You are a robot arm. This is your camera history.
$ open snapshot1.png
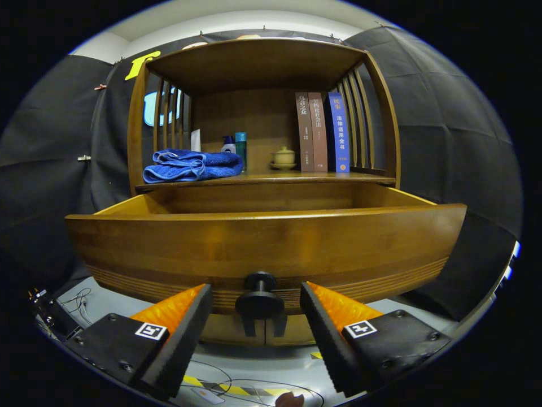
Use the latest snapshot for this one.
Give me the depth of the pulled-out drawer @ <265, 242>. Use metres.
0.150 metres

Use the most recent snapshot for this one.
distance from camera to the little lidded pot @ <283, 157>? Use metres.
0.544 metres

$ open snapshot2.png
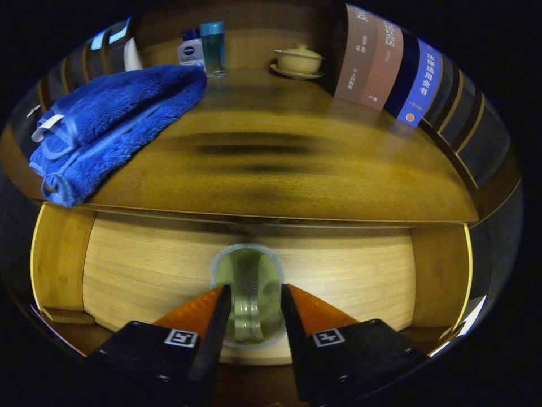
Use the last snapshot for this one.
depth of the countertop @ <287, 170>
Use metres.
0.115 metres

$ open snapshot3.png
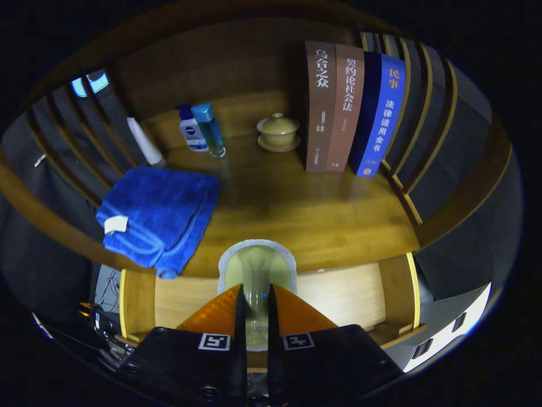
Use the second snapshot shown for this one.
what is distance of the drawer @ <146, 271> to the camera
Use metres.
0.150 metres

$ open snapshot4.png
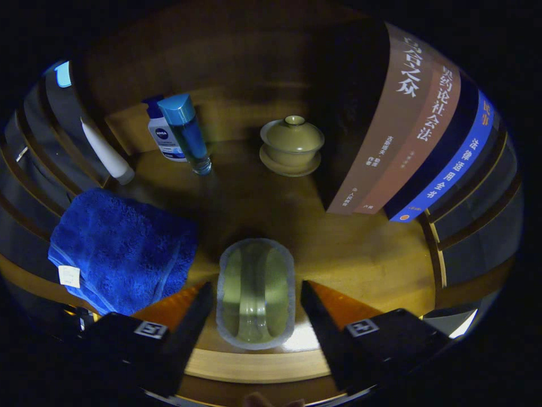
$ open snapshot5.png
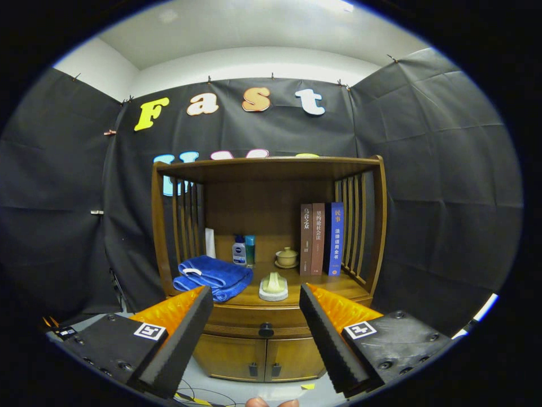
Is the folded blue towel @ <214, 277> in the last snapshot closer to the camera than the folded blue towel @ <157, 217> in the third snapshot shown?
no

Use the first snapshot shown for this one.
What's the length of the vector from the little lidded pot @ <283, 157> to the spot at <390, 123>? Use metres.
0.335 metres

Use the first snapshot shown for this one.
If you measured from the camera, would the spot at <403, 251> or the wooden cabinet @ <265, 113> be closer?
the spot at <403, 251>

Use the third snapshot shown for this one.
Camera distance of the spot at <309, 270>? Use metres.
0.223 metres

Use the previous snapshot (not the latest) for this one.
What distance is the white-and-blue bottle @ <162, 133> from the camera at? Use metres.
0.212 metres

